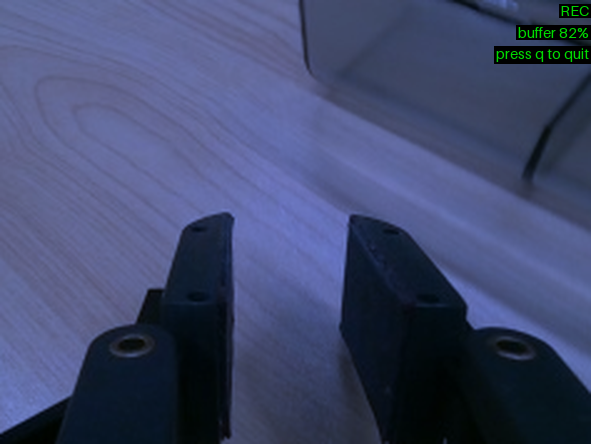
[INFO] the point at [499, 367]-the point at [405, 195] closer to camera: The point at [499, 367]
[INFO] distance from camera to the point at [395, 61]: 140 mm
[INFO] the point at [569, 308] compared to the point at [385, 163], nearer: The point at [569, 308]
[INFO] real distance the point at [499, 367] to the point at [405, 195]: 71 mm
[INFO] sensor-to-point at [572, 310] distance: 113 mm
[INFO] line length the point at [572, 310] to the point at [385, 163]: 53 mm
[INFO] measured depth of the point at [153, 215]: 135 mm
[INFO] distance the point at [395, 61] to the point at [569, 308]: 70 mm
